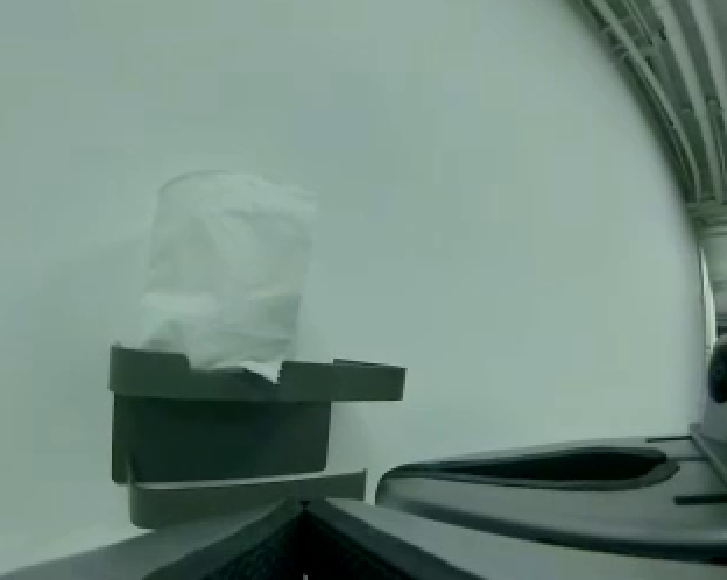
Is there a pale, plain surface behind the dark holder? Yes, a pale, plain surface is visible behind the holder.
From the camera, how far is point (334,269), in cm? 30.5 cm.
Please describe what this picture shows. A crumpled, whitish, roughly cylindrical item that resembles a paper roll rests at a dark holder against a pale surface, with dark gripper parts along the bottom edge and pipe-like structures at the upper right.
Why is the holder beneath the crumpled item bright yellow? The holder is not bright yellow; it is dark grey.
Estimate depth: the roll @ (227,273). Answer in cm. 14.8 cm.
